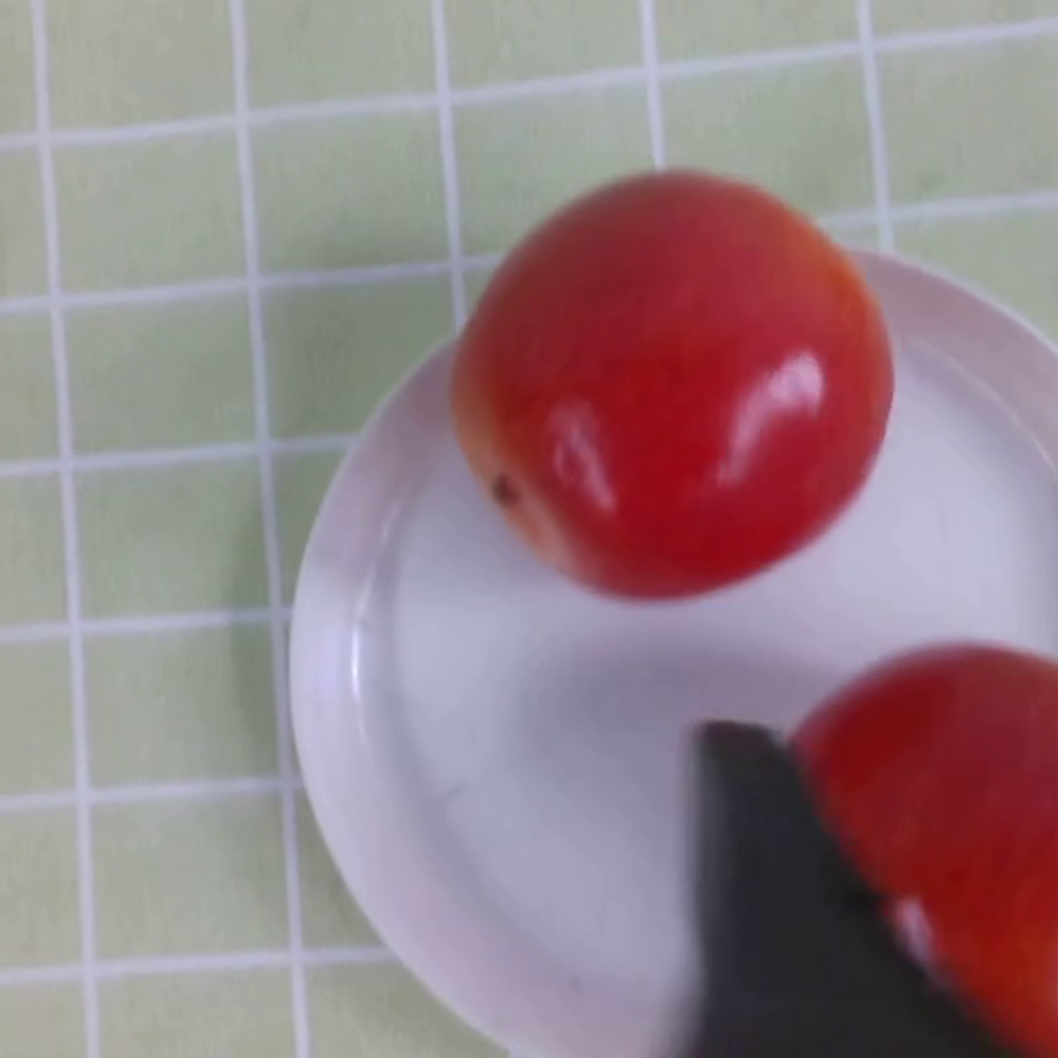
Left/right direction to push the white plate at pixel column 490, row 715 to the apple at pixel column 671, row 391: right.
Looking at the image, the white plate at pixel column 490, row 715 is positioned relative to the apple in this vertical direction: down.
